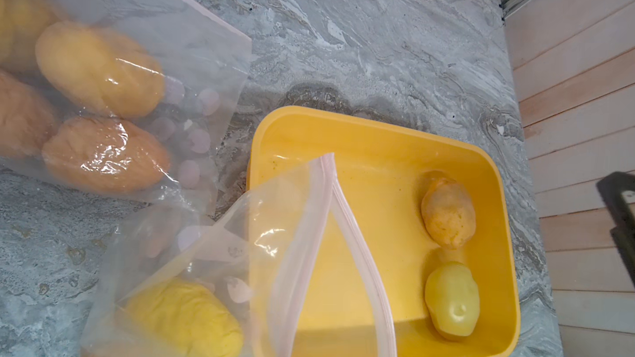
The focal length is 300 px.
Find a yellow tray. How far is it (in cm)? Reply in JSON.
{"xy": [387, 158], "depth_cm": 39.1}
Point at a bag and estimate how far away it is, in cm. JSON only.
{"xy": [62, 70], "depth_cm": 20.5}
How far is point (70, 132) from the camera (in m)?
0.219
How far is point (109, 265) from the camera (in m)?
0.260
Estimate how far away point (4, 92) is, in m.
0.209
